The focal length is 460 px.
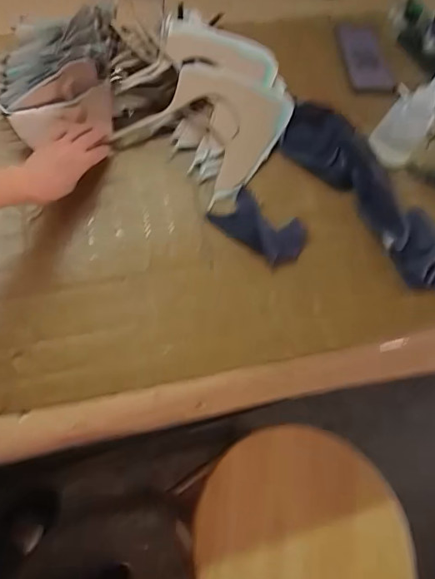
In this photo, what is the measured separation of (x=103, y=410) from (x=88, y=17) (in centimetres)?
53.3

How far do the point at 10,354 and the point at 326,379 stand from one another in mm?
393

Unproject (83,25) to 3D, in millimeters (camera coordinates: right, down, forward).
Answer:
(-197, -389, 611)

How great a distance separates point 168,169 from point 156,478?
2.929 ft

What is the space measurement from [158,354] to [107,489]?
0.820 meters

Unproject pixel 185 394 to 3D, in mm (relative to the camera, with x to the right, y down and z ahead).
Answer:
(-40, 111, 545)

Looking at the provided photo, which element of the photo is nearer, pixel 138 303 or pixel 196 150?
pixel 138 303

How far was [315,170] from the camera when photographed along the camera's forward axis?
0.677m

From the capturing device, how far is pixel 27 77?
23.81 inches

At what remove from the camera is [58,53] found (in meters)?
0.626

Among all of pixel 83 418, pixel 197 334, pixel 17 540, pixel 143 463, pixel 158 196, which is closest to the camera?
pixel 83 418

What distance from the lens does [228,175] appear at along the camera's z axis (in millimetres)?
666

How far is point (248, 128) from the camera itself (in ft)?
2.266

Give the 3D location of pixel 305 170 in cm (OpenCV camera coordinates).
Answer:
(12.5, -18.0, 68.0)

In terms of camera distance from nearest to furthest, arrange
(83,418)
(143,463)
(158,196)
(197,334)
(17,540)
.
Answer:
(83,418), (197,334), (158,196), (17,540), (143,463)

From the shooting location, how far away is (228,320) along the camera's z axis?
1.944ft

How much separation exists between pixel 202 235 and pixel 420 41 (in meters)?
0.595

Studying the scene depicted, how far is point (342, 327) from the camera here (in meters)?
0.620

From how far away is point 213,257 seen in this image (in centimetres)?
62.2

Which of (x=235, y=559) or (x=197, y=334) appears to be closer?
(x=197, y=334)

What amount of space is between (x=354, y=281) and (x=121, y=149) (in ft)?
1.243

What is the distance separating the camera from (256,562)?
68.1cm

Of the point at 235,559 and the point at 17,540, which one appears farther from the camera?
the point at 17,540
